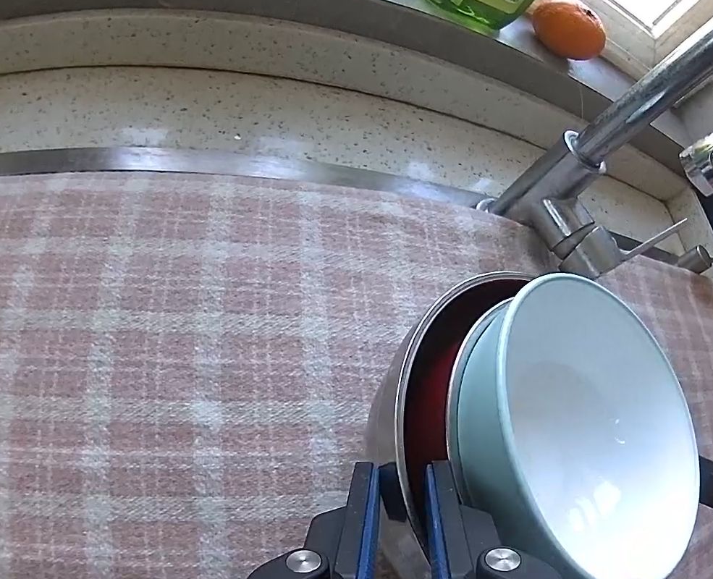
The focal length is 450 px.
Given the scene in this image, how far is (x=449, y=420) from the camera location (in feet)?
0.383

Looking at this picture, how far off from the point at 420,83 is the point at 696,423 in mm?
374

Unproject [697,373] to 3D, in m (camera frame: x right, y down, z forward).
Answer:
(0.308, 0.065, 0.312)

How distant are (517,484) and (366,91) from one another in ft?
1.115

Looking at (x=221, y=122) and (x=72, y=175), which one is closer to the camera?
(x=72, y=175)

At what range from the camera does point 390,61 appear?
326 millimetres

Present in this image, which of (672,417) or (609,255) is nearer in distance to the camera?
(672,417)

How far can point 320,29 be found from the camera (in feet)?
0.993

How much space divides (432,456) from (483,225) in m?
0.194

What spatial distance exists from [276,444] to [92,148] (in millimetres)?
223

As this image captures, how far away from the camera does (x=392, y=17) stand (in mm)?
302

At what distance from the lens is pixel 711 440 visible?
284mm

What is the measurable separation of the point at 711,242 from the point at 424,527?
0.541 meters

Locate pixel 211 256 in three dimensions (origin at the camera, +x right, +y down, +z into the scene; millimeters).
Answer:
(-70, -17, 207)

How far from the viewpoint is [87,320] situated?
172mm

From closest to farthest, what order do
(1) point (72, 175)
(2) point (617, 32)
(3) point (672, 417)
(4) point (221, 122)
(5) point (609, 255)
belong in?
(3) point (672, 417) → (1) point (72, 175) → (5) point (609, 255) → (4) point (221, 122) → (2) point (617, 32)

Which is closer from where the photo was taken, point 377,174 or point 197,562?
point 197,562

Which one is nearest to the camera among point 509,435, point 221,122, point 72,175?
point 509,435

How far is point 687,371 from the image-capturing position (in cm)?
30.7

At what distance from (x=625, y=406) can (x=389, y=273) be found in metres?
0.137

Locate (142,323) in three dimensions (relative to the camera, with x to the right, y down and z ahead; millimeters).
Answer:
(-95, 12, 180)

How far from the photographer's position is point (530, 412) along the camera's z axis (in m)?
0.132

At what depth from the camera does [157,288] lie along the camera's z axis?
19.1 centimetres
